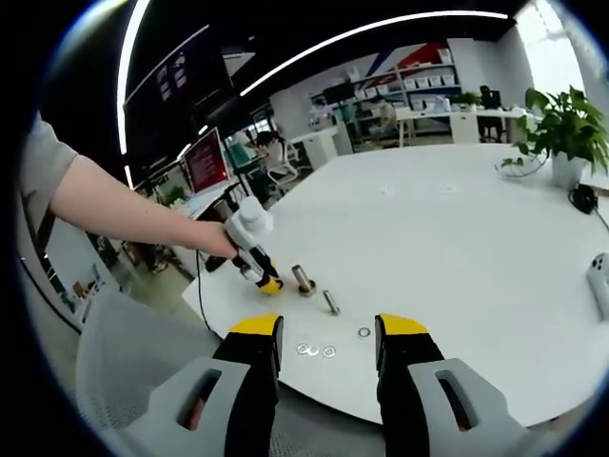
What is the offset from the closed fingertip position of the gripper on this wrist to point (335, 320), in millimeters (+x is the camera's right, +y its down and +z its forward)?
(12, 98, 185)

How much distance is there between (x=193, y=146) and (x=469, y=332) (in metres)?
1.136

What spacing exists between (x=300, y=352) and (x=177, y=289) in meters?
2.676

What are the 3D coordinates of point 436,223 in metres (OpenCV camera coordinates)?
(0.272, -0.012, 0.424)

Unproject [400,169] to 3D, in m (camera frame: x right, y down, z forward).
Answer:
(0.325, -0.241, 0.765)

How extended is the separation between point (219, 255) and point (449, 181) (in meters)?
0.681

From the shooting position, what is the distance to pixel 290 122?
18.875 ft

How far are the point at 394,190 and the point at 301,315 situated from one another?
0.488 meters

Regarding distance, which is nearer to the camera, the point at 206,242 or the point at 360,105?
the point at 206,242

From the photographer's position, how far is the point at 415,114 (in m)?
2.309

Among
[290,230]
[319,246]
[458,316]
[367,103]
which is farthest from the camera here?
[367,103]

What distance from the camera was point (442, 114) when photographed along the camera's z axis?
6.920 ft

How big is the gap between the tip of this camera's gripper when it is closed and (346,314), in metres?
0.211

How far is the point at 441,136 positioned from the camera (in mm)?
3710

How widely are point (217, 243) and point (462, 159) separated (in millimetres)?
914

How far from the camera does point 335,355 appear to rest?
10.10 inches

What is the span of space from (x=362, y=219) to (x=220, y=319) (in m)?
0.447

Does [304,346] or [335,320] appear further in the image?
[335,320]

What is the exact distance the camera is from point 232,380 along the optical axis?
48 mm

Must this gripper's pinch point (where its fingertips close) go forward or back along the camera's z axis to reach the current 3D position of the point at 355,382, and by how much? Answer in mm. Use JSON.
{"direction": "forward", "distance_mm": 83}

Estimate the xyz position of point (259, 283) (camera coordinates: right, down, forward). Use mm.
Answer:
(-118, 105, 363)

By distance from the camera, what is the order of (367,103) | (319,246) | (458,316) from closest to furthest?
(458,316), (319,246), (367,103)

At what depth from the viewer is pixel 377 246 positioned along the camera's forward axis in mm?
436

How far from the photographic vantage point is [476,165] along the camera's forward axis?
0.592m

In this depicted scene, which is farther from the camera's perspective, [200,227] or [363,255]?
[363,255]

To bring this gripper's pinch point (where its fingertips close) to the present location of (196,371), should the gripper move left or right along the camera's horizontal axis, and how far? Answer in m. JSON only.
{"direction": "left", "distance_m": 0.055}

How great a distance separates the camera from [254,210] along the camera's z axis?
0.994ft
